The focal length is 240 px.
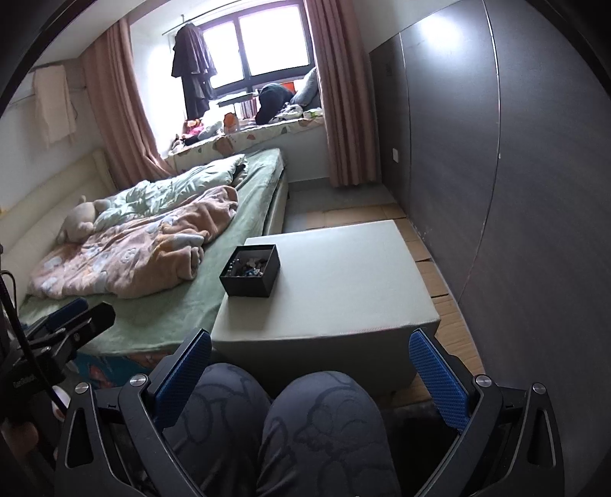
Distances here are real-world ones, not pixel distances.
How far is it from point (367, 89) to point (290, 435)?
194.3cm

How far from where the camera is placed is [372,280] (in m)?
0.47

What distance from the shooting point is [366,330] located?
0.38 m

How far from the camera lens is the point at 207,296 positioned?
1.707ft

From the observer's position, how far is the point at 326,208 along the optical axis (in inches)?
66.75

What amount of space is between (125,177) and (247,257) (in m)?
2.26

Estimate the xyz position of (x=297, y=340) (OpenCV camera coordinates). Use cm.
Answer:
(-2.0, 13.3, 39.6)

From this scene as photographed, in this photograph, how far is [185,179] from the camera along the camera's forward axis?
1110mm

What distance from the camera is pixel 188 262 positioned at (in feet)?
1.85

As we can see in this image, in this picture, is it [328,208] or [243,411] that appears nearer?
[243,411]

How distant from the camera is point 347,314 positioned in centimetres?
41.8

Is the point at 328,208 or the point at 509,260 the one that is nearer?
the point at 509,260

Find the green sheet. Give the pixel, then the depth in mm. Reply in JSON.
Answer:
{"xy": [183, 301], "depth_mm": 518}

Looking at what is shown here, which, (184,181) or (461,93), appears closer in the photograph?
(461,93)

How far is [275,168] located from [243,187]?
36.9 centimetres

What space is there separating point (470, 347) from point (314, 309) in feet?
2.25

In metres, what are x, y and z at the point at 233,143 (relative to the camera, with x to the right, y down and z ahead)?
(-0.636, -1.018, 1.744)

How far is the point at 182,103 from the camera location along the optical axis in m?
1.99
